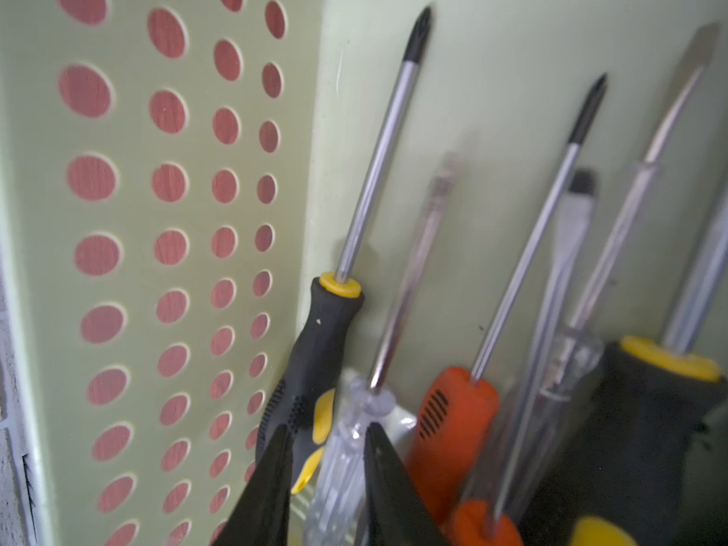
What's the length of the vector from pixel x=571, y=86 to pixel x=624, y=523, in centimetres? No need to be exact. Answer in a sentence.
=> Pixel x=624, y=523 lies at a distance from pixel x=571, y=86 of about 9 centimetres.
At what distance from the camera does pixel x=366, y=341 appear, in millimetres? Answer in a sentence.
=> Seen from the camera, pixel x=366, y=341 lies at a depth of 108 millimetres.
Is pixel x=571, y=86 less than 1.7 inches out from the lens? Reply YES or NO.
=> NO
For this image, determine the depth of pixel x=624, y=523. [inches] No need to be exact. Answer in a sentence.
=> The estimated depth of pixel x=624, y=523 from the camera is 3 inches.
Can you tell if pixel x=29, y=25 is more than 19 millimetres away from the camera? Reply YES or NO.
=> YES
